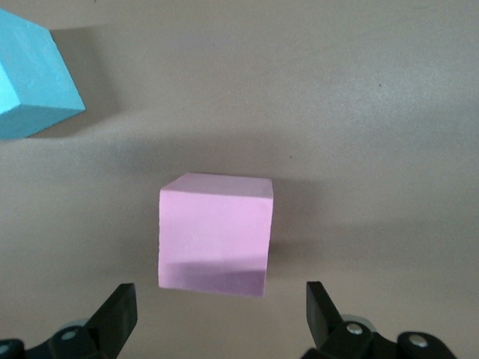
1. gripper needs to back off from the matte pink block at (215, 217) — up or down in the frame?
down
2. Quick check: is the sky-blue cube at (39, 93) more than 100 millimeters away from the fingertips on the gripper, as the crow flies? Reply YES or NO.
YES
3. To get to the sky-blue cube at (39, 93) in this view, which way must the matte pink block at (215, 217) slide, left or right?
left
